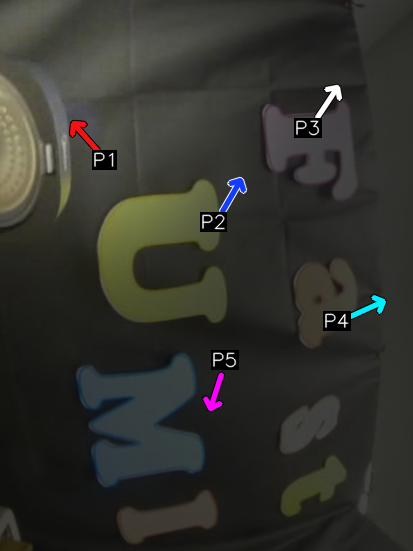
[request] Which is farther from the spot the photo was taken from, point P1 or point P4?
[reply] point P4
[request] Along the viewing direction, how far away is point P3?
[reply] ~113.3 centimetres
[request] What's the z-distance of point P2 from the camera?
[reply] ~104.3 centimetres
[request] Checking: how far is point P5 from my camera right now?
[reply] ~110.8 centimetres
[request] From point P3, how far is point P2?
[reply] ~50.0 centimetres
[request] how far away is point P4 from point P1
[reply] ~124.7 centimetres
